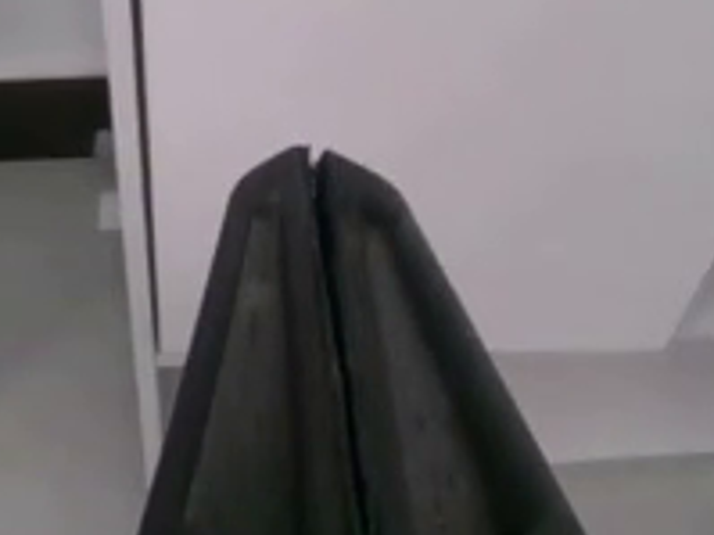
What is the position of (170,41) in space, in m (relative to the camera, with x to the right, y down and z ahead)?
(-0.074, -0.088, 0.452)

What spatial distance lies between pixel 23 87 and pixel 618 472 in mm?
484

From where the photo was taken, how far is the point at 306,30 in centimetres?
45.3

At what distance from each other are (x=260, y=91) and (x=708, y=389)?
416 millimetres

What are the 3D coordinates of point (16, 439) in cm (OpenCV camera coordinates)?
(-21.9, 11.1, 73.3)

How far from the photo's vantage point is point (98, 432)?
745 millimetres

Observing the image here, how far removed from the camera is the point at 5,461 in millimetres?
724

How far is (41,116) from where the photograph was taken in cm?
85.1

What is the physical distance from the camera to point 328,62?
46.8 cm

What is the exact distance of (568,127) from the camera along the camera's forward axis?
51.0cm

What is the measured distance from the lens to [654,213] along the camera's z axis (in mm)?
562

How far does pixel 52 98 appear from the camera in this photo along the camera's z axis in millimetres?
838

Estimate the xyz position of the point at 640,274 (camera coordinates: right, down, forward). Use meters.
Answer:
(0.137, 0.004, 0.600)

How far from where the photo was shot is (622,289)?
1.991 feet
